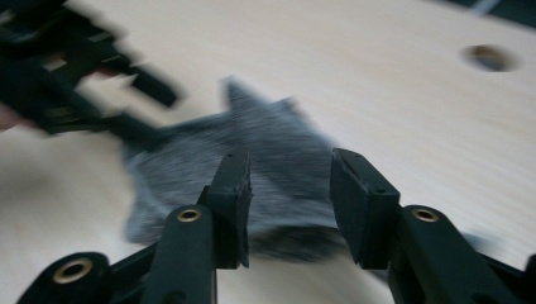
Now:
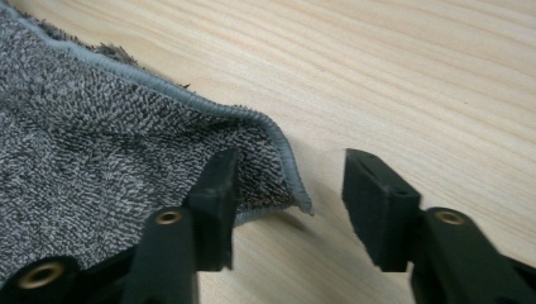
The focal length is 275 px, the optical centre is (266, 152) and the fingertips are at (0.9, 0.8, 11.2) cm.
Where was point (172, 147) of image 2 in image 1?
[342, 236]
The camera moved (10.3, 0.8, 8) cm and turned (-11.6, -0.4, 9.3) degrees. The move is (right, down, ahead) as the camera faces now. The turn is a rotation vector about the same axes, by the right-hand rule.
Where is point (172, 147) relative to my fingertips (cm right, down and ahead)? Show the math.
In image 1: (342, 236)
Lens distortion: small
Without the rotation = (342, 236) rotated by (11.6, 0.4, -9.3) degrees = (349, 165)
Disparity in x = 349 − 172 = 177 px
Pixels from centre = 349 − 266 = 83 px
Depth = (focal length × move right − pixels from centre × move ahead) ÷ disparity = (275 × 10.3 − 83 × 8) ÷ 177 = (2832.5 − 664) ÷ 177 = 2168.5 ÷ 177 = 12.3 cm
Right of the camera = (x − centre x) × depth ÷ focal length = (172 − 266) × 12.3 ÷ 275 = -4.2 cm
Down from the camera = (y − centre y) × depth ÷ focal length = (147 − 152) × 12.3 ÷ 275 = -0.2 cm
Offset = (right, down, depth) − fingertips = (-4.2, -0.2, 12.3) − (0.9, 0.8, 11.2) = (-5.1, -1.0, 1.1) cm
Between the fingers? no
